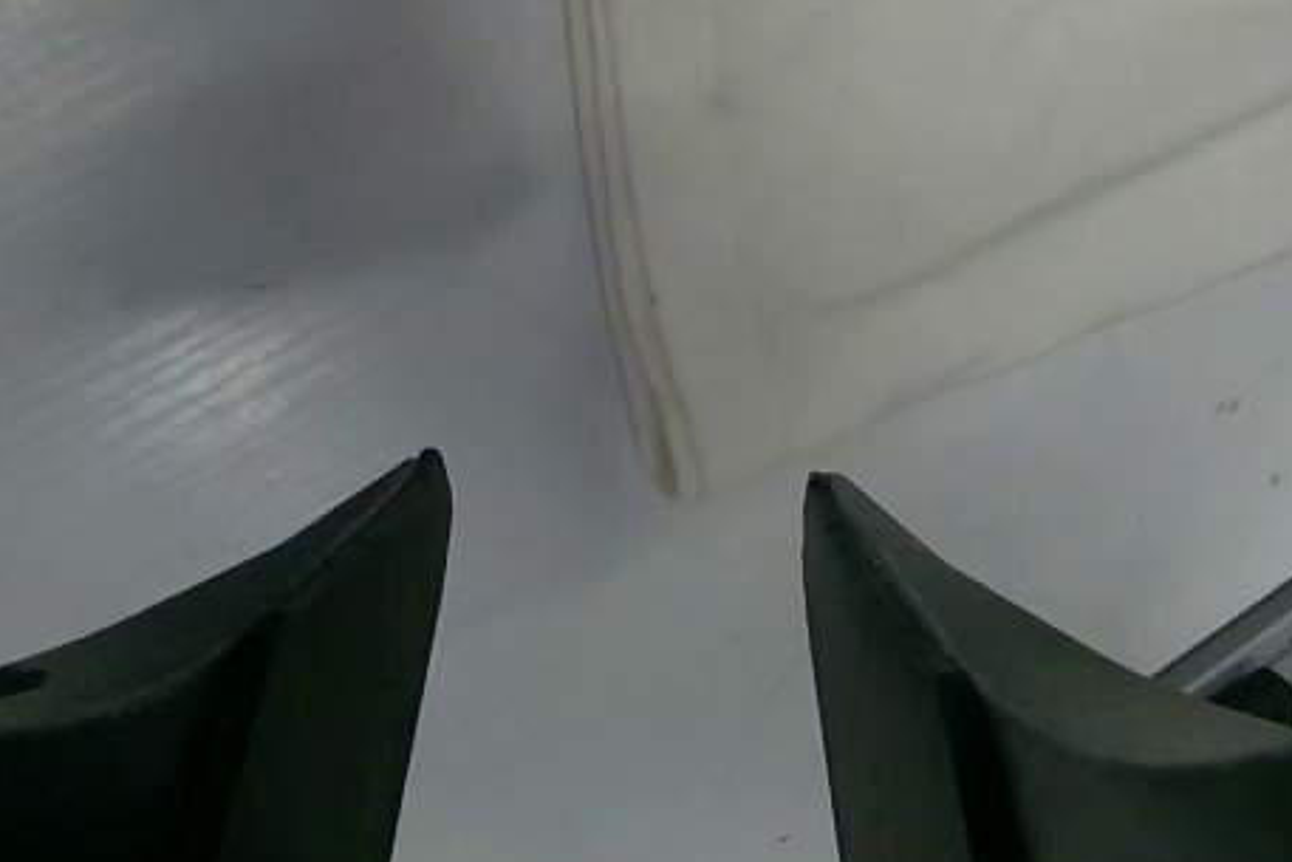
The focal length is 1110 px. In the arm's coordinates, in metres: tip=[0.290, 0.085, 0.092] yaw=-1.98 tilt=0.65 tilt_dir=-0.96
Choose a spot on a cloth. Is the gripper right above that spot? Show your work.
Cloth: at (1002, 128)
Going straight down, the gripper lands at: (485, 312)
Offset right in the picture ≈ 0.122 m
Offset up in the picture ≈ 0.032 m
Picture right, in the arm's axes = (cos(yaw), sin(yaw)) = (cos(-1.98), sin(-1.98)) = (-0.398, -0.917)
Picture up, in the arm's axes = (-sin(yaw), cos(yaw)) = (0.917, -0.398)
Move = offset right × picture right + offset up × picture up = 0.122 × (-0.398, -0.917) + 0.032 × (0.917, -0.398) = (-0.019, -0.125) m
New position = tip + move = (0.290, 0.085) + (-0.019, -0.125) = (0.271, -0.040) m
Distance to move = √((-0.019)² + (-0.125)²) = 0.126 m
Lined up (within 0.02 m)? 0.126 ≥ 0.02, so no
